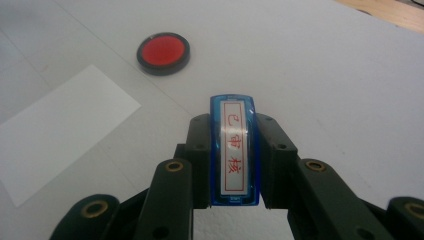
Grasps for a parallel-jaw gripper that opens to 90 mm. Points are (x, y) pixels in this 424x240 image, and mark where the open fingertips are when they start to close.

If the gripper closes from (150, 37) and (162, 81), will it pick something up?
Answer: Yes

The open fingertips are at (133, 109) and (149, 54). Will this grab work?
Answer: No

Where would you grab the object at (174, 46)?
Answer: [[131, 64], [197, 47]]

